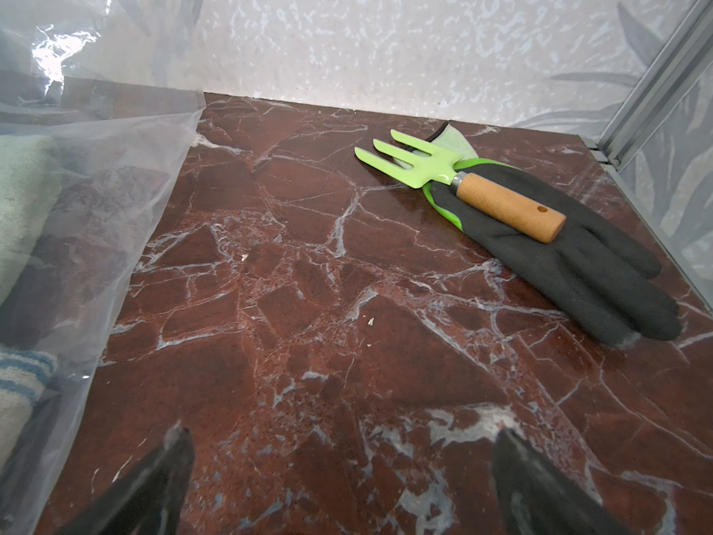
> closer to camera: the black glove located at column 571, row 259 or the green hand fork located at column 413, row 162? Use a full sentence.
In the depth comparison of the black glove located at column 571, row 259 and the green hand fork located at column 413, row 162, the closer one is the black glove.
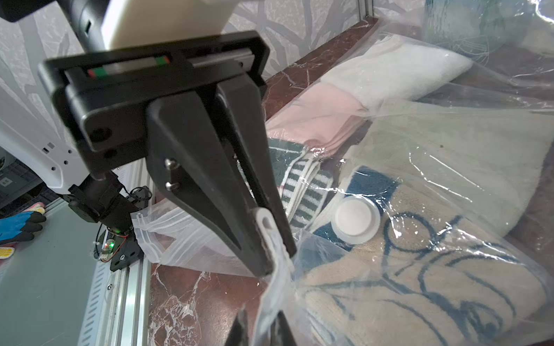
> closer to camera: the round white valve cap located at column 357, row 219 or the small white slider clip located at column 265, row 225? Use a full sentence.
In the depth comparison of the round white valve cap located at column 357, row 219 and the small white slider clip located at column 265, row 225, the closer one is the small white slider clip.
